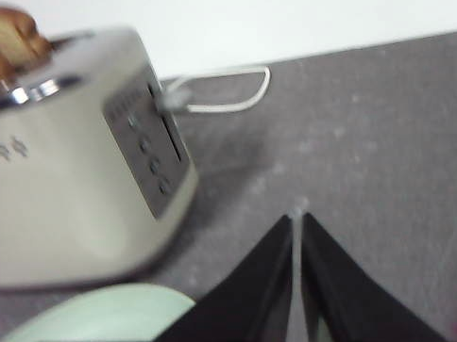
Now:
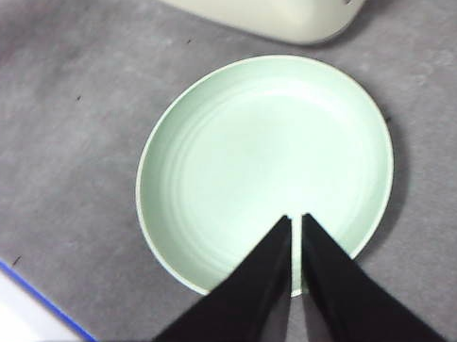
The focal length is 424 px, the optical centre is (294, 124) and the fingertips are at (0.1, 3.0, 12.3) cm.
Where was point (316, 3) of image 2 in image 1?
[127, 229]
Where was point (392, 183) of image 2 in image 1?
out of view
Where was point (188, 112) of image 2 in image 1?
out of view
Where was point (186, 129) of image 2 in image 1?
out of view
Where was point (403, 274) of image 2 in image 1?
out of view
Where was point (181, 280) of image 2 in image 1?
out of view
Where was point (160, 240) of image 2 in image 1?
out of view
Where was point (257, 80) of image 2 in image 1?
[70, 331]
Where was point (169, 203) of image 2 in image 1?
out of view
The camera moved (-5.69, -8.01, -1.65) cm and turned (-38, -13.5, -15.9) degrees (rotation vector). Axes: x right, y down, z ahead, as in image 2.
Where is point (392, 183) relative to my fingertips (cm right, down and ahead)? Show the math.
Match in image 1: out of view, so can't triangulate
Depth by eye ≈ 32.4 cm
Right of the camera = (x - centre x) × depth / focal length = (392 - 294) × 32.4 / 424 = 7.5 cm
Down from the camera = (y - centre y) × depth / focal length = (183 - 124) × 32.4 / 424 = 4.5 cm
From the fingertips = (right, down, depth) - fingertips = (7.5, 4.5, 32.4) - (0.1, 3.0, 12.3) = (7.4, 1.5, 20.1) cm
Between the fingers? no
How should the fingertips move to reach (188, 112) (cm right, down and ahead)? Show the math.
Match in image 1: out of view, so can't triangulate
Depth by eye ≈ 36.6 cm
Right of the camera = (x - centre x) × depth / focal length = (188 - 294) × 36.6 / 424 = -9.2 cm
Down from the camera = (y - centre y) × depth / focal length = (112 - 124) × 36.6 / 424 = -1.0 cm
From the fingertips = (right, down, depth) - fingertips = (-9.2, -1.0, 36.6) - (0.1, 3.0, 12.3) = (-9.3, -4.0, 24.3) cm
Between the fingers? no
